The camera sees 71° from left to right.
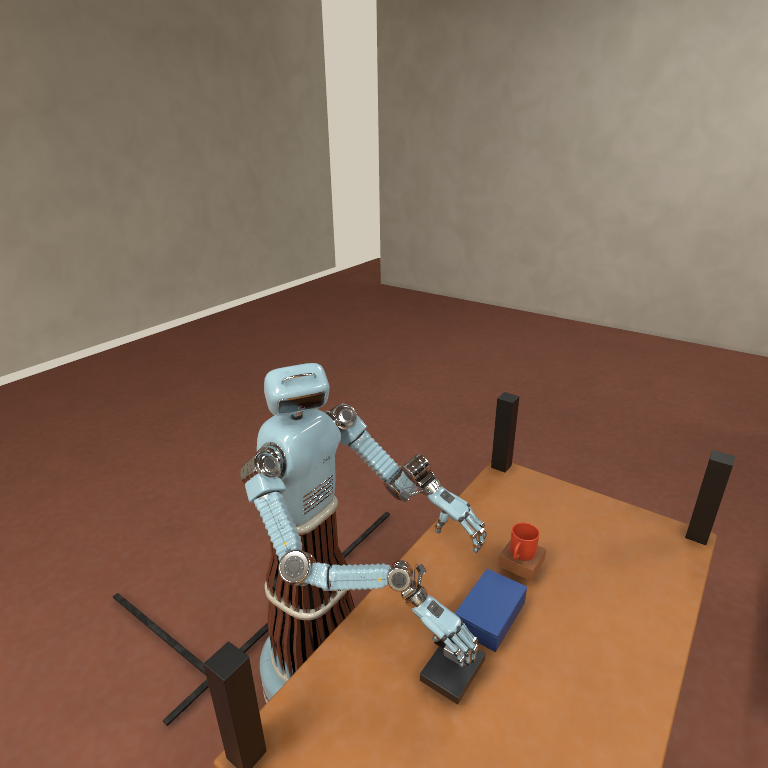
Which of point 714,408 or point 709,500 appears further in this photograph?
point 714,408

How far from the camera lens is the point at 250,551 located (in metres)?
3.129

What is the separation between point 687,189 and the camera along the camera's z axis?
5.372 metres

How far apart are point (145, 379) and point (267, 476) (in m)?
4.119

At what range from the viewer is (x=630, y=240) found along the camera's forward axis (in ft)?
19.186

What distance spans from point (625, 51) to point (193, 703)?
6320 mm

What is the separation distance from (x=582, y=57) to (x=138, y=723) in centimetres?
648.9

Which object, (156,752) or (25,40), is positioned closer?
(156,752)

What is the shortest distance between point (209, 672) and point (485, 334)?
5.360 m

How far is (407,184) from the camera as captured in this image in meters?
7.184

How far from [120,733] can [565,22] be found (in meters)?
6.703

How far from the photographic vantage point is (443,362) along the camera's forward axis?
5.478m

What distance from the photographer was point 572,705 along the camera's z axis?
142.9cm

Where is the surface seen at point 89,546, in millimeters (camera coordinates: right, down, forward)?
(-1739, 960, 3182)

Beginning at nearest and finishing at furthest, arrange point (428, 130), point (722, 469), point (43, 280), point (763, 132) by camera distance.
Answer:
point (722, 469)
point (763, 132)
point (43, 280)
point (428, 130)

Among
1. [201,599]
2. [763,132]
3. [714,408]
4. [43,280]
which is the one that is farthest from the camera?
[43,280]

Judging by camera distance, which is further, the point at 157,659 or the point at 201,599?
the point at 201,599

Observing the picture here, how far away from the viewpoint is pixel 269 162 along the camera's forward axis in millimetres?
7331

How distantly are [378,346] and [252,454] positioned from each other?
2270mm

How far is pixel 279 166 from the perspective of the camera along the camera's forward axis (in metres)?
7.489

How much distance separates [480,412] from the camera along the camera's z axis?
455.2 cm

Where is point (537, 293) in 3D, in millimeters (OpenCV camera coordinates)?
(1905, -1123, 6688)

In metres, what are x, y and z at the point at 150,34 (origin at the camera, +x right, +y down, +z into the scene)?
(-2.447, -3.662, 5.646)
